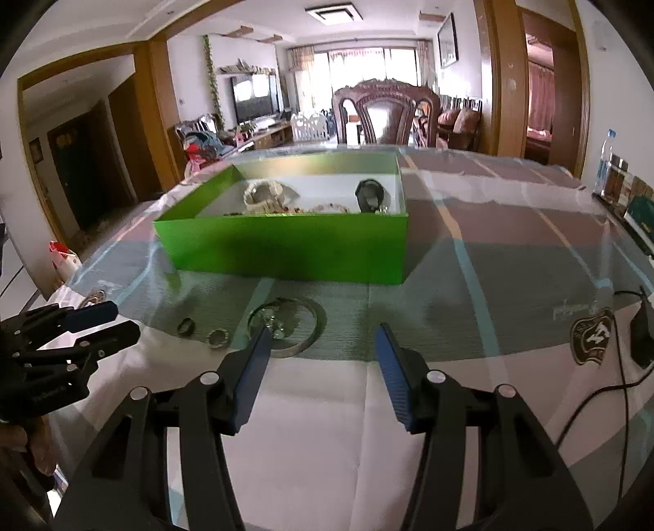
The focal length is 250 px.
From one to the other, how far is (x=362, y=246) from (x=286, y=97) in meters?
6.244

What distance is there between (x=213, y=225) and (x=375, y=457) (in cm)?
23.3

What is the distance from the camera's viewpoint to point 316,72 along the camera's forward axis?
452.3cm

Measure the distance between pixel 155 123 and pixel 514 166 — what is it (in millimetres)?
3509

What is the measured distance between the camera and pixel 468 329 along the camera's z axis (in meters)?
0.180

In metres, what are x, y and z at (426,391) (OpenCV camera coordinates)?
(0.035, 0.042, 0.072)

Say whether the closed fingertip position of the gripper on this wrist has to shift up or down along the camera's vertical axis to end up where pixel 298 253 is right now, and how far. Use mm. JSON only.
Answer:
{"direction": "up", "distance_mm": 48}

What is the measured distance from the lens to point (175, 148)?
8.537 feet

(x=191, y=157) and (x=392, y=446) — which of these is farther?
(x=191, y=157)

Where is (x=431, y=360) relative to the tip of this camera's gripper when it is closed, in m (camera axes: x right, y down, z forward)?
(0.079, 0.034, 0.036)

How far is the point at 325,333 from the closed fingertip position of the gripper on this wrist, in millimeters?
69

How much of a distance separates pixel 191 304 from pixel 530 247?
1.361 ft

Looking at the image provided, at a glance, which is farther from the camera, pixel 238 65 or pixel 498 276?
pixel 238 65

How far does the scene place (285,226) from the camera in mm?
208

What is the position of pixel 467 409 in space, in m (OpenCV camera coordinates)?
(0.046, 0.046, 0.061)

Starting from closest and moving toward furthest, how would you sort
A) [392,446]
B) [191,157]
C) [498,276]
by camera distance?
1. [392,446]
2. [498,276]
3. [191,157]

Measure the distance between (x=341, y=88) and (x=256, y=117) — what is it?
4140mm

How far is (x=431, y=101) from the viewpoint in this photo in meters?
0.774

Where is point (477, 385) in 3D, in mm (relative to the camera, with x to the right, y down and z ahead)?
(110, 86, 141)

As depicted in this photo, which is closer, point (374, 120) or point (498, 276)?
point (498, 276)

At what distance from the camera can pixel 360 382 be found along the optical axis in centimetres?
16.0

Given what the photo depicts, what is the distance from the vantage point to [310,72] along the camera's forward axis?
4538 millimetres

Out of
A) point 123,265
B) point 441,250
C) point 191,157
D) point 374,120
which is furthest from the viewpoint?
point 191,157

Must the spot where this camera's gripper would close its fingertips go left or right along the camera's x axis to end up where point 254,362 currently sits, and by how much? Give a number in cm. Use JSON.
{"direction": "left", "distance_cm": 2.9}

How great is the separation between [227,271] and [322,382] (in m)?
0.165

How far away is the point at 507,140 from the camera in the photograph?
4.897 ft

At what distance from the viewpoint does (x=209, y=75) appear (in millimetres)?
2754
